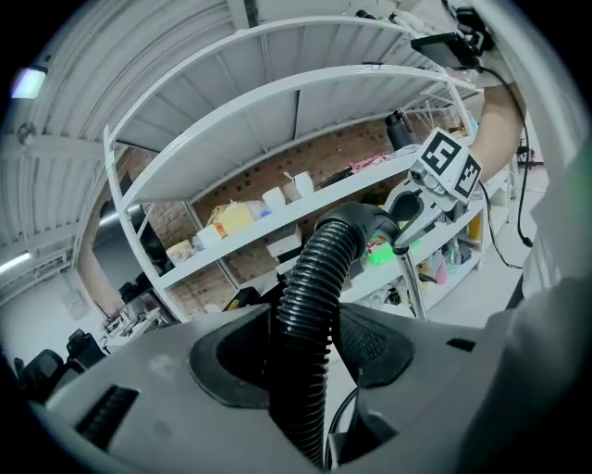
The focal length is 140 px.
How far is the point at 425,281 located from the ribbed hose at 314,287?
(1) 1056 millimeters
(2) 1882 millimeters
(1)
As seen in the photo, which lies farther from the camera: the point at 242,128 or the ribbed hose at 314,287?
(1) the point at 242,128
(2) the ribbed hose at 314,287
(1)
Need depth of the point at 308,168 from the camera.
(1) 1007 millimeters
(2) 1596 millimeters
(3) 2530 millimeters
(1)
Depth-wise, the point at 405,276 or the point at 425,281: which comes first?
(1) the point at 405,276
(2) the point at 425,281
(1)
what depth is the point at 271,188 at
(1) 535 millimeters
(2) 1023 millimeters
(2)
